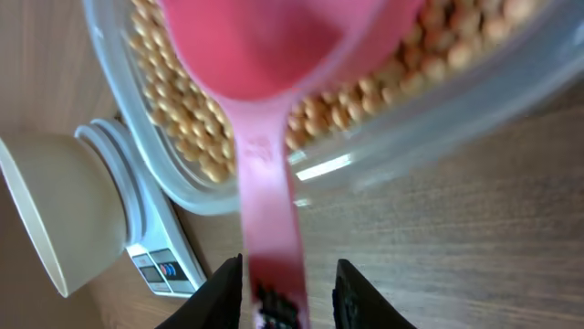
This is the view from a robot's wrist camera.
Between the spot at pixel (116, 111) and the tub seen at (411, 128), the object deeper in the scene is the spot at pixel (116, 111).
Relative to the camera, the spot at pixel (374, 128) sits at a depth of 6.5 cm.
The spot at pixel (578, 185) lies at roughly 9.5 cm from the camera.
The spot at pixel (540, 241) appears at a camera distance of 10.6 cm.
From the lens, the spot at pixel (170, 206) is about 29.3 cm away.
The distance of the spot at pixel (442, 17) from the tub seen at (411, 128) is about 3.6 cm.
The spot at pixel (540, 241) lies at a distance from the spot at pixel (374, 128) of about 9.0 cm.
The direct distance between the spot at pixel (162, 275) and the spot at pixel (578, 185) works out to 35.9 cm.
